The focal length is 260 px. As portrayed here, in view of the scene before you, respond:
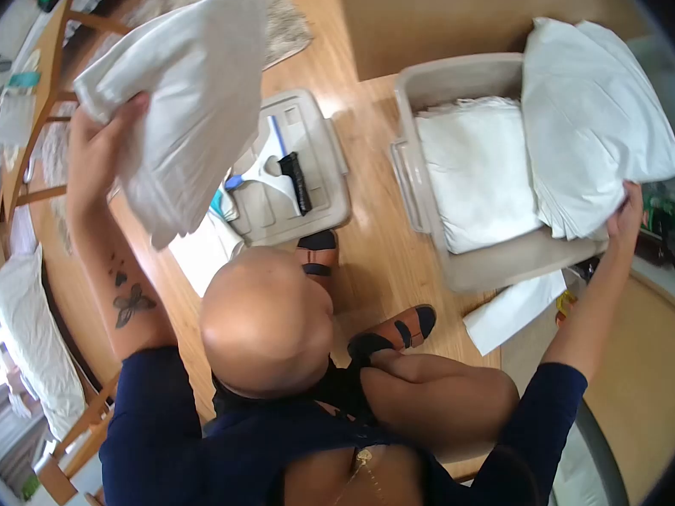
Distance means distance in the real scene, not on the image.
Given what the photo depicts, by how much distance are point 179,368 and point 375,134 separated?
1.811ft

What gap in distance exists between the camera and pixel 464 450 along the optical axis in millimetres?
238

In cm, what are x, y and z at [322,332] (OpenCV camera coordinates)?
(-1.5, 8.3, 26.5)

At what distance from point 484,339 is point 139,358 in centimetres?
72.4

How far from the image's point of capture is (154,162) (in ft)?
0.63

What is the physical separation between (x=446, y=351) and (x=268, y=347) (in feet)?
2.00

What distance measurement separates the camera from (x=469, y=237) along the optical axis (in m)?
0.41

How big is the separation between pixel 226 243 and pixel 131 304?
354mm

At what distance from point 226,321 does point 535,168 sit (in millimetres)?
503

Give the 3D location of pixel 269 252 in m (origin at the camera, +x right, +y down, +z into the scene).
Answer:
(-0.063, -0.001, 0.240)

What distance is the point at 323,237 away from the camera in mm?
585

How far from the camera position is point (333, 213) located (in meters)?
0.55

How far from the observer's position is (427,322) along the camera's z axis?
1.964 ft

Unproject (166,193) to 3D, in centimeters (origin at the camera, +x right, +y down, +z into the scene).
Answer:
(-18.1, -6.6, 23.3)

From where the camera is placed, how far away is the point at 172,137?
7.44 inches

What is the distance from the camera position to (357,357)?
0.57 m

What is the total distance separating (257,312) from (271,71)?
0.56m

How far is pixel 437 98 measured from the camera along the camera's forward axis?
459 mm
